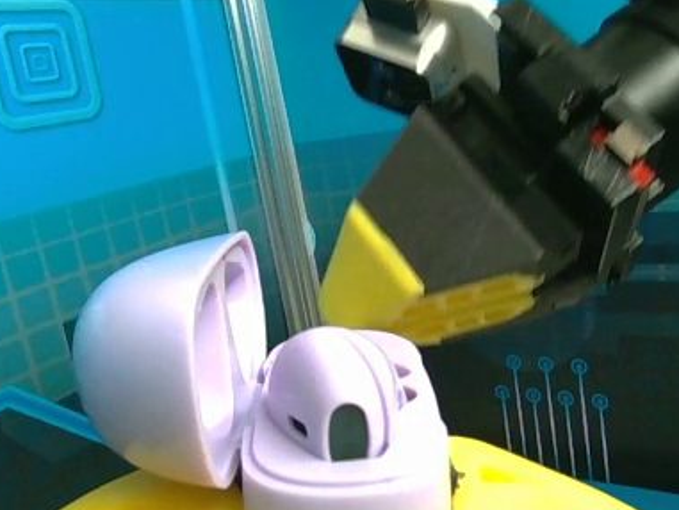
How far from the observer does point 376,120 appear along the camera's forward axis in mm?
794

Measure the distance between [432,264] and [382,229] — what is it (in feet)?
0.060

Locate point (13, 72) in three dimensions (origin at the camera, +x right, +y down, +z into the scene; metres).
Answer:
(-0.293, -0.164, 0.615)

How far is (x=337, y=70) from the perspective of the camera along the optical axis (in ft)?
2.628

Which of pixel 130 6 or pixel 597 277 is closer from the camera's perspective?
pixel 597 277

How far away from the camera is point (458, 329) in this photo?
0.750 feet

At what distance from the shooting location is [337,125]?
82.3 cm

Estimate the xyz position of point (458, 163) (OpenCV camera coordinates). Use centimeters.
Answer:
(3.4, -2.6, 19.8)

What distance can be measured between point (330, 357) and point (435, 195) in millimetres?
124

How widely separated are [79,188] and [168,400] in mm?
641

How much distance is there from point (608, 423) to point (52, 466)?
0.561 m

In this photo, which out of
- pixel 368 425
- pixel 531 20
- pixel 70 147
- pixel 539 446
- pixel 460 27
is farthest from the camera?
pixel 539 446

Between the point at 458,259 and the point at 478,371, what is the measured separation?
2.156ft

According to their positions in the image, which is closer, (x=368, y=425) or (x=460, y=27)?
(x=368, y=425)

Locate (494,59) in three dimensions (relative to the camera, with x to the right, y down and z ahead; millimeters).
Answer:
(53, -67, 234)

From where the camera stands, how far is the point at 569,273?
21.5 centimetres

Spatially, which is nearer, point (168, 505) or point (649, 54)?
point (168, 505)

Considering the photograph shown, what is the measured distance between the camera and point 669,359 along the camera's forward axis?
0.691m

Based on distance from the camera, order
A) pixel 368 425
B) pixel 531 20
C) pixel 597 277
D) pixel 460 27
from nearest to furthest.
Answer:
pixel 368 425, pixel 531 20, pixel 597 277, pixel 460 27

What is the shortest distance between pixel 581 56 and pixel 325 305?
0.104m

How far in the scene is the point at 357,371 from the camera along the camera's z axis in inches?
3.09

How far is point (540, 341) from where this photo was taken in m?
0.764

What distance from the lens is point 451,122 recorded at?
0.690ft
